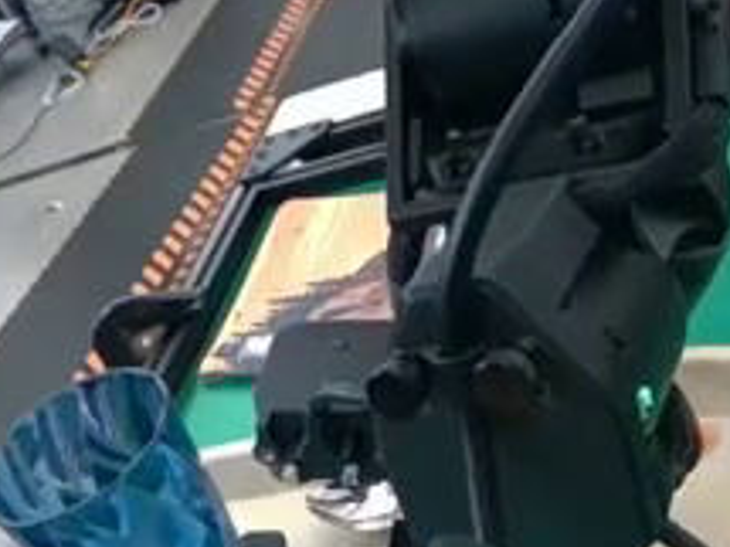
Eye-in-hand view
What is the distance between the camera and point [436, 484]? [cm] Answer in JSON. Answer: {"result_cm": 26.8}
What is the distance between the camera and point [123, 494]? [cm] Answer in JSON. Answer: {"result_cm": 45.5}
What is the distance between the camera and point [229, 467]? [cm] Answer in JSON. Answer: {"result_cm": 62.4}
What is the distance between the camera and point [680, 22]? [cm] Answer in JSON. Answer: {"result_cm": 27.9}
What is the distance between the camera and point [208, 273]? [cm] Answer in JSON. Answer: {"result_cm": 90.2}
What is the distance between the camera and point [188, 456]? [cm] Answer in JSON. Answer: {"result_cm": 48.7}
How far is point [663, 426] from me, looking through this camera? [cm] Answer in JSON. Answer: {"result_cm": 27.0}
